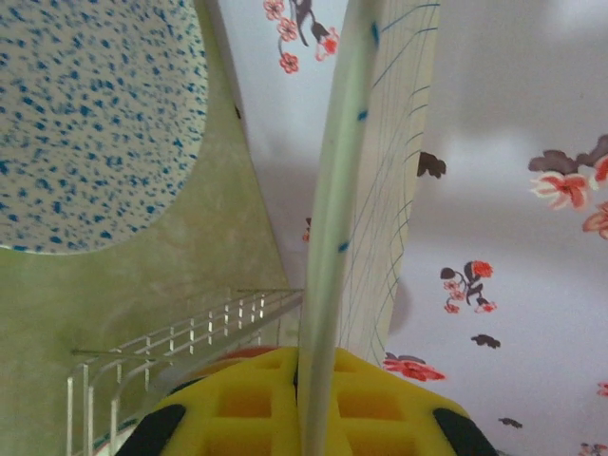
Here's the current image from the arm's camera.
> What's the difference between how far the point at <541, 238> is and how far the point at <454, 433> is from the camera?
Seen from the camera, the point at <541, 238> lies further off than the point at <454, 433> by about 36.7 centimeters.
> depth of the point at <225, 130>
The point at <225, 130> appears at a camera distance of 42.2 centimeters.
> Please compute the straight-line distance between the point at <102, 177> and the point at <225, 130>.
From the point at <102, 177> to the point at <225, 130> it is 18.2 centimeters.
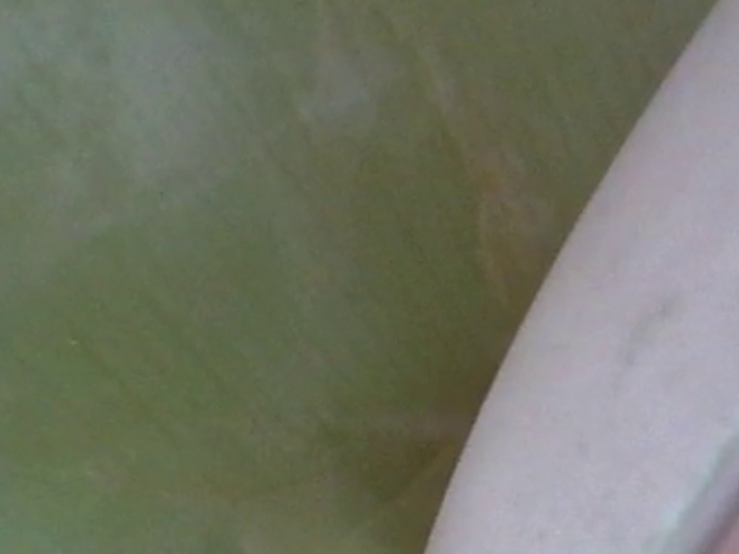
> depth of the point at <92, 153>
The point at <92, 153> appears at a camera distance of 8.5 centimeters.
> Please compute the straight-line distance between the point at <327, 135> and the point at <338, 354>.
From the point at <327, 135> to the point at <338, 354> it is 2.6 centimeters.
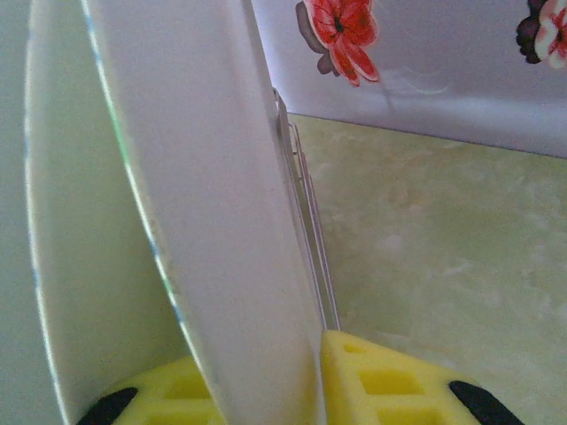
> depth of the point at <104, 276>
The point at <104, 276> appears at a camera distance of 6.9 centimeters.
> Please compute the straight-line distance between the point at <104, 276> and the point at <497, 202>.
From the point at <104, 276> to the point at <497, 202> it is 26.2 centimeters.
